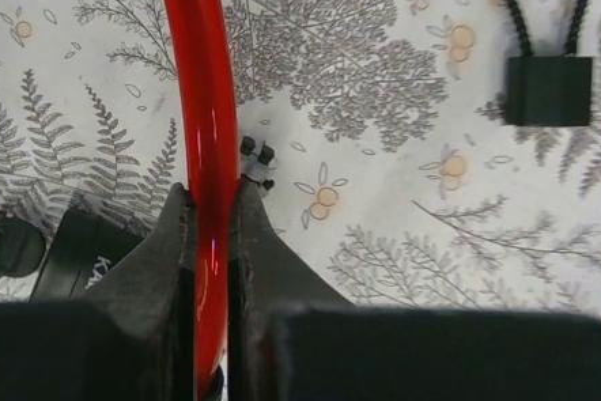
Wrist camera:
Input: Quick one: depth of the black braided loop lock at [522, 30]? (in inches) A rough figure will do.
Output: 10 inches
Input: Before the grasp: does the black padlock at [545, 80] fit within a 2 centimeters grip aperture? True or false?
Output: false
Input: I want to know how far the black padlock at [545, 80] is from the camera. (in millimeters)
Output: 253 millimeters
